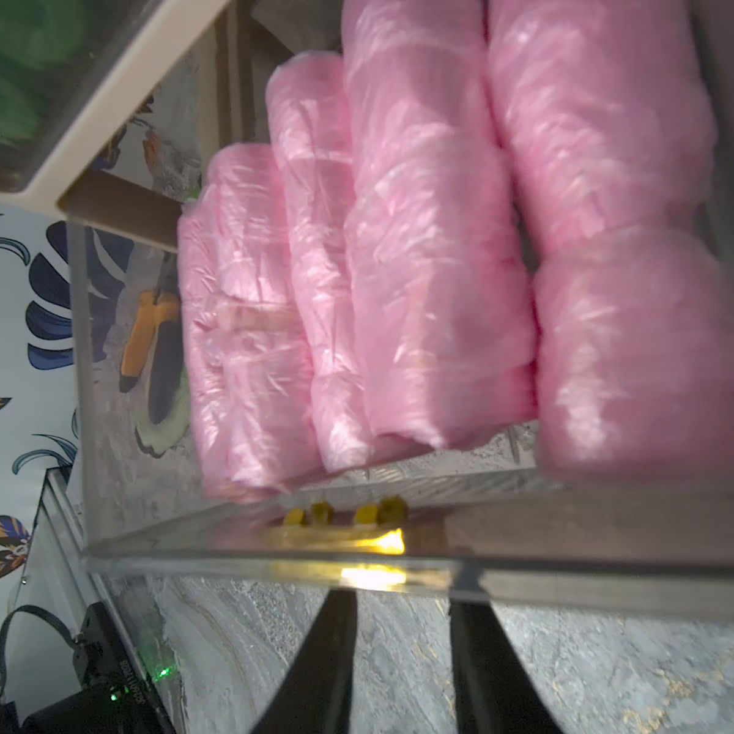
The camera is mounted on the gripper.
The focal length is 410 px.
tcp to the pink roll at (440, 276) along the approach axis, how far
~1.7 centimetres
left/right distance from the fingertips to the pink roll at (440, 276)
0.6 centimetres right
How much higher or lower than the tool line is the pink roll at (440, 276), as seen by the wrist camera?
6.5 centimetres up
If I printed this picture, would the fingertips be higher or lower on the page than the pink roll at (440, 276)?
lower
